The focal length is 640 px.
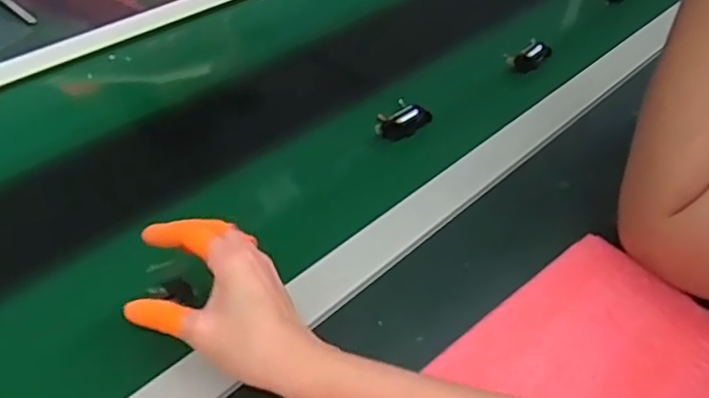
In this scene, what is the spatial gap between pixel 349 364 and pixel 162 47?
1.728 feet

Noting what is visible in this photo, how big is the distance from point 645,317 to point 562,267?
0.221 feet

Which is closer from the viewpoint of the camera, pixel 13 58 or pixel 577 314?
pixel 577 314

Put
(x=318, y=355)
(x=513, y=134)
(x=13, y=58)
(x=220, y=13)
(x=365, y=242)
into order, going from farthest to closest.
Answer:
(x=220, y=13) → (x=13, y=58) → (x=513, y=134) → (x=365, y=242) → (x=318, y=355)

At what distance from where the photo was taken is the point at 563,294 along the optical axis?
0.48m

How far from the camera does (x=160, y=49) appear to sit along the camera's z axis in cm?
75.1

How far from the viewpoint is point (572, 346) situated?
0.45 m

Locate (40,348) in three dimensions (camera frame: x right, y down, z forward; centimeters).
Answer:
(-22.7, 10.9, 46.6)

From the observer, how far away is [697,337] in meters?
0.46

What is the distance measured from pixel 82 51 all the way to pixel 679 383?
0.67 meters

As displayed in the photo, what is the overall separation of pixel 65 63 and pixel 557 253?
54.9 centimetres

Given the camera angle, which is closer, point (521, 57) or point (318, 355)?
point (318, 355)

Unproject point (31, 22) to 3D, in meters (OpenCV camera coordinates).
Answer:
(-0.381, -0.209, 0.760)

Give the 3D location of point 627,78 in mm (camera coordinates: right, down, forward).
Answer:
(292, -129, 688)

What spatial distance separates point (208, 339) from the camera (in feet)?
1.20

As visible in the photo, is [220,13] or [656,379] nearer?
[656,379]

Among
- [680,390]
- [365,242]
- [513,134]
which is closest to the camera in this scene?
[680,390]

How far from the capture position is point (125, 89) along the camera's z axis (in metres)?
0.71

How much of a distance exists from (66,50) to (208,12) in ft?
0.57

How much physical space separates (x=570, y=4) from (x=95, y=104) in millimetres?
1307

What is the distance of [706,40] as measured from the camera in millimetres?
450

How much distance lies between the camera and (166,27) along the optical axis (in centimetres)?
76.5

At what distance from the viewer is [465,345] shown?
447 millimetres
